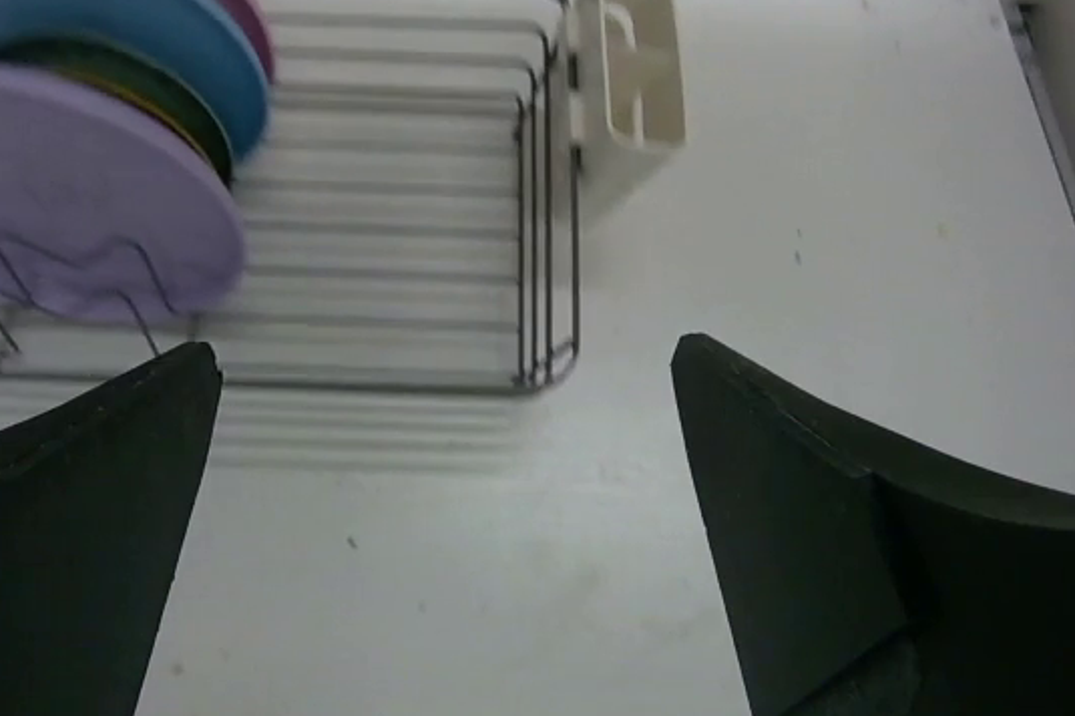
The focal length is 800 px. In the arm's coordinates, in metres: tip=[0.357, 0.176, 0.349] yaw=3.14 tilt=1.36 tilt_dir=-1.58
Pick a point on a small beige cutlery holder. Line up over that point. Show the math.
Small beige cutlery holder: pixel (635, 49)
Going straight down, the gripper lands at: (453, 562)
Gap right in the image ≈ 0.099 m
Gap up in the image ≈ 0.244 m
Image right, in the arm's axes = (cos(yaw), sin(yaw)) = (cos(3.14), sin(3.14)) = (-1.000, 0.002)
Image up, in the arm's axes = (-sin(yaw), cos(yaw)) = (-0.002, -1.000)
Move = gap right × image right + gap up × image up = 0.099 × (-1.000, 0.002) + 0.244 × (-0.002, -1.000) = (-0.099, -0.244) m
Goal = tip + move = (0.357, 0.176) + (-0.099, -0.244) = (0.258, -0.068) m
Distance to move = √((-0.099)² + (-0.244)²) = 0.263 m
Lined up before the move (within 0.02 m)? 0.263 ≥ 0.02, so no
